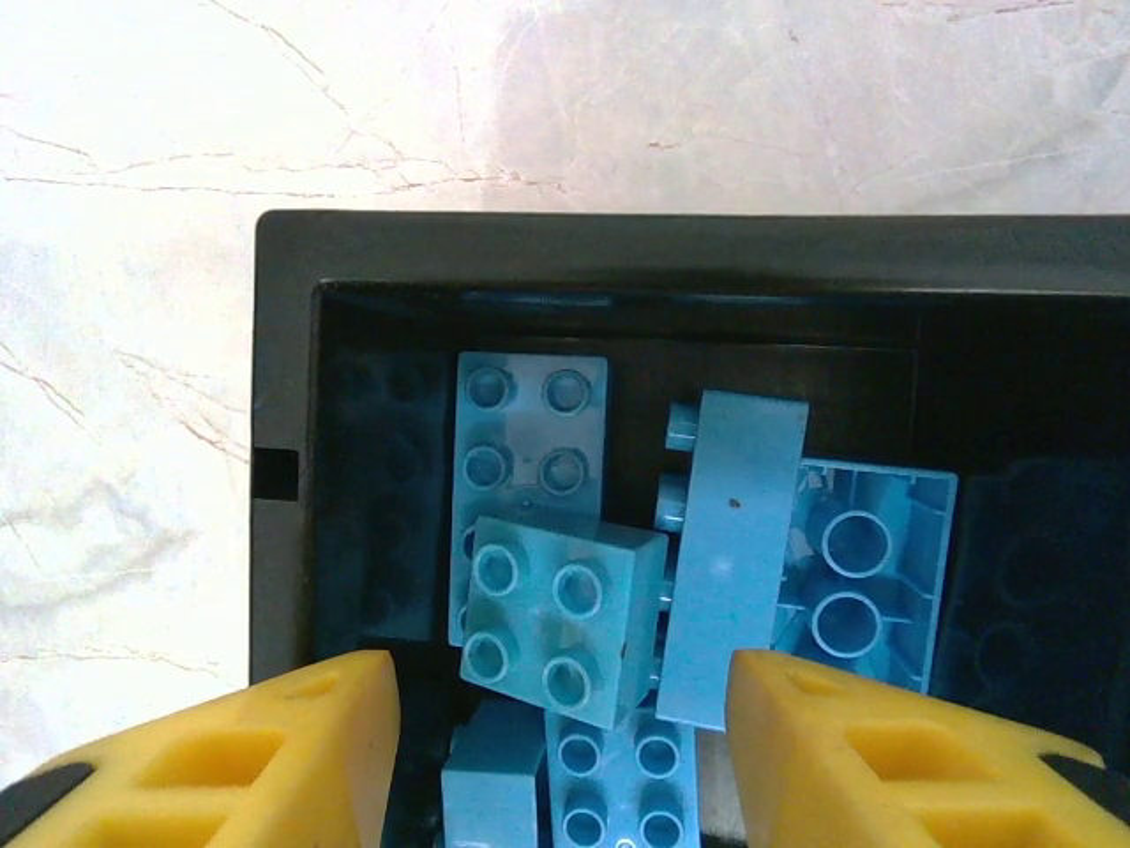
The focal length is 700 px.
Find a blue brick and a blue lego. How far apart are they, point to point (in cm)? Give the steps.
Blue brick: at (625, 781), depth ≈ 14.3 cm
Blue lego: at (527, 410), depth ≈ 14.3 cm
Offset across the image ≈ 8.0 cm
Depth offset = 14.3 − 14.3 = 0.0 cm
Total distance = √(offset across the image² + depth offset²) = √(8.0² + 0.0²) = 8.0 cm
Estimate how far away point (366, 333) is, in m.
0.103
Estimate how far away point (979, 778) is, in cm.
6.2
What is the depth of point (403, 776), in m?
0.131
